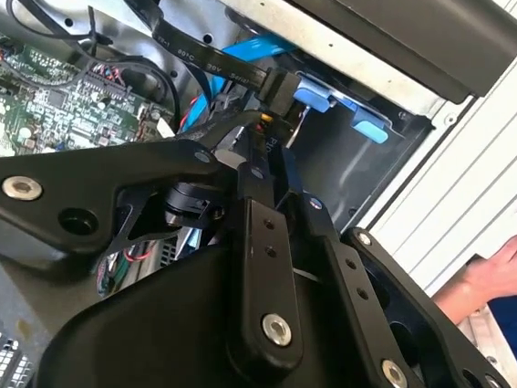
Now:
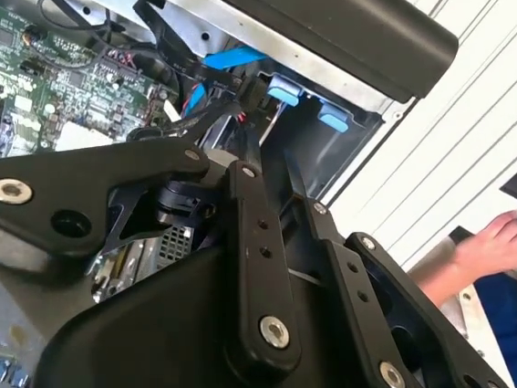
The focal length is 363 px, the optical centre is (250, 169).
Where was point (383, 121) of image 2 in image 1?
[433, 127]
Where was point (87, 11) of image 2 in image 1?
[70, 23]
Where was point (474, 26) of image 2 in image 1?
hidden
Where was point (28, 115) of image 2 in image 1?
[0, 141]
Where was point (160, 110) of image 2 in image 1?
[152, 132]
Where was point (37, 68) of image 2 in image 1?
[11, 86]
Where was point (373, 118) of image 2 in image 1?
[413, 126]
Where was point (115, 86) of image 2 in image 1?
[101, 106]
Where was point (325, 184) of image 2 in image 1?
[356, 209]
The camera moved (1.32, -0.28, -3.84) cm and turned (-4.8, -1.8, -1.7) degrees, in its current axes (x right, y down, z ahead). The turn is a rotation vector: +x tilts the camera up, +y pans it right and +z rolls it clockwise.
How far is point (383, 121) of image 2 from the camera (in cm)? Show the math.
Match in image 1: (433, 127)
Lens distortion: small
With the camera's turn undone = (433, 127) rotated by (4.8, 1.8, 1.7) degrees = (452, 101)
Parallax in x = 452 - 383 = 69 px
Pixels from centre = 452 - 250 = 202 px
Depth = (focal length × move right - pixels from centre × move ahead) / parallax = (363 × 1.32 - 202 × (-3.84)) / 69 = (479.16 - (-775.68)) / 69 = 1254.84 / 69 = 18.2 cm
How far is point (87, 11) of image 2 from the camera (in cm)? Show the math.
Match in image 1: (70, 23)
Lens distortion: small
With the camera's turn undone = (70, 23) rotated by (4.8, 1.8, 1.7) degrees = (82, -16)
Parallax in y = -16 - 11 = -27 px
Pixels from centre = -16 - 169 = -185 px
Depth = (focal length × move down - pixels from centre × move ahead) / parallax = (363 × (-0.28) - (-185) × (-3.84)) / (-27) = (-101.64 - 710.4) / (-27) = -812.04 / (-27) = 30.1 cm
